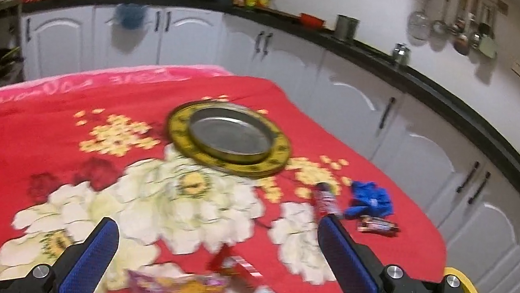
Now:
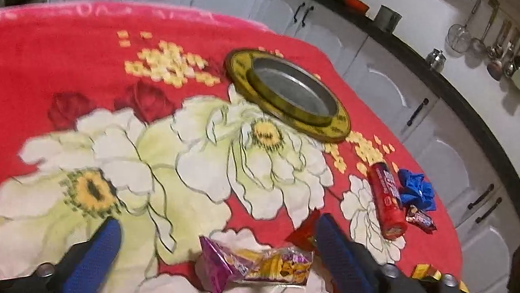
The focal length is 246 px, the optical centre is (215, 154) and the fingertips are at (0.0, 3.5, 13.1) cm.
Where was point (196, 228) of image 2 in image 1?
[130, 265]
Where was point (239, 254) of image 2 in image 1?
[159, 281]
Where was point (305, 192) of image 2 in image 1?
[227, 227]
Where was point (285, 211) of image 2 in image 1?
[206, 246]
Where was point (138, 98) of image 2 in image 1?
[91, 171]
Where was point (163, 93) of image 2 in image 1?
[110, 164]
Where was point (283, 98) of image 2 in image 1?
[214, 147]
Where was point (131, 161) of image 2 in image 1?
[86, 222]
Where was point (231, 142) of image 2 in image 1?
[160, 197]
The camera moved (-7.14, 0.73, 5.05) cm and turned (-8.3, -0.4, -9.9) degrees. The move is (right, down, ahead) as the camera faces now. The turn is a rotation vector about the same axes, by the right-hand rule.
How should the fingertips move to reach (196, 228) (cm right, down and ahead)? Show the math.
In image 1: (130, 265)
Lens distortion: too large to triangulate
Depth: about 14.4 cm
Right of the camera: about -1.2 cm
Down from the camera: about 4.5 cm
Offset = (right, down, depth) - fingertips = (-1.2, 4.5, 14.4) - (0.0, 3.5, 13.1) = (-1.2, 1.0, 1.3) cm
Would closing now pinch that exact spot? maybe
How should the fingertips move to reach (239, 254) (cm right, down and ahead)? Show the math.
In image 1: (159, 281)
Lens distortion: too large to triangulate
Depth: about 12.9 cm
Right of the camera: about 1.3 cm
Down from the camera: about 5.6 cm
Offset = (right, down, depth) - fingertips = (1.3, 5.6, 12.9) - (0.0, 3.5, 13.1) = (1.3, 2.1, -0.2) cm
Would closing now pinch that exact spot? no
